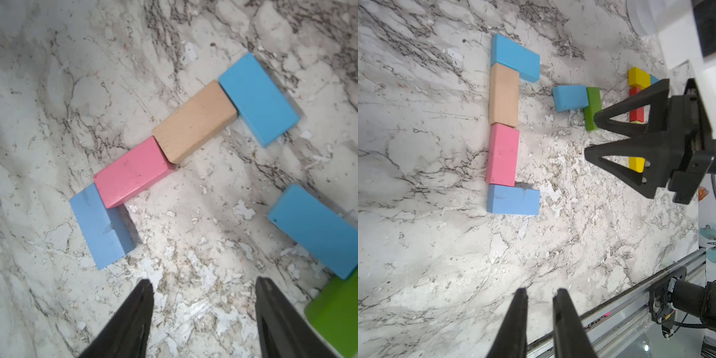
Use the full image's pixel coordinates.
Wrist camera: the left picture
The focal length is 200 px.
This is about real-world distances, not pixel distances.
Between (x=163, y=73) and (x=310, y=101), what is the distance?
0.384 feet

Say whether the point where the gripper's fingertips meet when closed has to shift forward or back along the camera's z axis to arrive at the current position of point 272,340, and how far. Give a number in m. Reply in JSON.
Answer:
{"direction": "back", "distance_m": 0.019}

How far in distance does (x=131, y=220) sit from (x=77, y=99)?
11.7 cm

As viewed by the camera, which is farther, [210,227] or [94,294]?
[94,294]

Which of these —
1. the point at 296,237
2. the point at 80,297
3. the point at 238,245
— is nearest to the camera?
the point at 296,237

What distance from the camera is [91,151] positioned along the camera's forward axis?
19.1 centimetres

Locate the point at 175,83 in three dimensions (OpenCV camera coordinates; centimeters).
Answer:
(-0.2, -7.4, 16.8)

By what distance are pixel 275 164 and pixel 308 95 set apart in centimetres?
5.3

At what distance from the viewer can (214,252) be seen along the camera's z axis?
0.155 m

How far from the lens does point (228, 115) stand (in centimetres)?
14.1

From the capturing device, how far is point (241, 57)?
153 millimetres

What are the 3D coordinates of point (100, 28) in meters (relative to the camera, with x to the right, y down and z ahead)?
(-0.070, -0.129, 0.191)

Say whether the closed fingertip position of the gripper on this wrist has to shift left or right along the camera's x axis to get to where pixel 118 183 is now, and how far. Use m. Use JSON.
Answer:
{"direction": "left", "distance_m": 0.058}

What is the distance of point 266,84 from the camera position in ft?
0.437

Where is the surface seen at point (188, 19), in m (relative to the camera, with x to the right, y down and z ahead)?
(0.009, -0.124, 0.166)

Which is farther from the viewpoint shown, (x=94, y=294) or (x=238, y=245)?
(x=94, y=294)

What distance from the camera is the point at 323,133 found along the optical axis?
0.133m

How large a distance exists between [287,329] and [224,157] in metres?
0.110

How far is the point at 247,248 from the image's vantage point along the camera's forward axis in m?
0.147

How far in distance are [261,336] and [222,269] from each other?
0.231ft

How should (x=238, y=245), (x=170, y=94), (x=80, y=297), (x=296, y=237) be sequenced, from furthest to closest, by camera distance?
(x=80, y=297)
(x=170, y=94)
(x=238, y=245)
(x=296, y=237)

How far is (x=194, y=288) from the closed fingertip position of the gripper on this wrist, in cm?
7.1

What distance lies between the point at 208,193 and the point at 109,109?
0.370ft

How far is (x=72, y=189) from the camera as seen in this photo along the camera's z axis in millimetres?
196

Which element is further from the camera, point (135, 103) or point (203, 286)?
point (135, 103)

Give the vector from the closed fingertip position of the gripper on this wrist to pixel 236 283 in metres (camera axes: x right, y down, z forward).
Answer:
(0.033, 0.024, 0.054)

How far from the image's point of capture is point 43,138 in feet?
0.682
